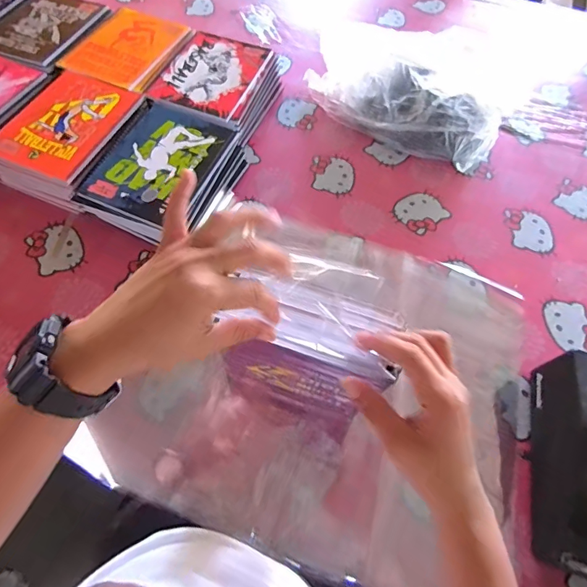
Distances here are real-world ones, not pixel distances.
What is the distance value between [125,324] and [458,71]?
0.701 m

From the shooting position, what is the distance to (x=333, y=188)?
674 mm

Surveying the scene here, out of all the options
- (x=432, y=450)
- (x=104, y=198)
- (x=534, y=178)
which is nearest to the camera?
(x=432, y=450)

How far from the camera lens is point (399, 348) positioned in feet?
1.050

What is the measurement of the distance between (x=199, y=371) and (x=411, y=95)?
558 mm

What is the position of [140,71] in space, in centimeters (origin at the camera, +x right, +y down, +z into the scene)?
(-26.1, -37.8, 66.3)

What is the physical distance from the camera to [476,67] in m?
0.687

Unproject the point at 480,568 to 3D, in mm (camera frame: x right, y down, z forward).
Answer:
(117, 169, 300)

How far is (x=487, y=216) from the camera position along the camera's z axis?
2.210ft

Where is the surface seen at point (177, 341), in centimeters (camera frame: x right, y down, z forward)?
(-7.2, 2.7, 26.5)

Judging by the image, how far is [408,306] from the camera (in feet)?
2.020

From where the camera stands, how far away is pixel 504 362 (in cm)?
58.0

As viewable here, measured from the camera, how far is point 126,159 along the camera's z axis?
1.894 feet

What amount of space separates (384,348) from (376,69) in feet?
1.917

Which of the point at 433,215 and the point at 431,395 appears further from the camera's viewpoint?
the point at 433,215

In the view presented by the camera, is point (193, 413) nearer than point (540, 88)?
Yes

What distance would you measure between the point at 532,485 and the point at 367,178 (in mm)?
457

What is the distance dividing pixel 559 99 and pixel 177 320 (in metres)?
0.914

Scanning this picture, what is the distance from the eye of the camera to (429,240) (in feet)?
2.122

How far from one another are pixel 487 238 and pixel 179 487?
0.555 metres

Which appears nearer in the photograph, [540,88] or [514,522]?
[514,522]

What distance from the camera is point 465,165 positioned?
0.704 metres

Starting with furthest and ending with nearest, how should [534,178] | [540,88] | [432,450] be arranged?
[540,88]
[534,178]
[432,450]
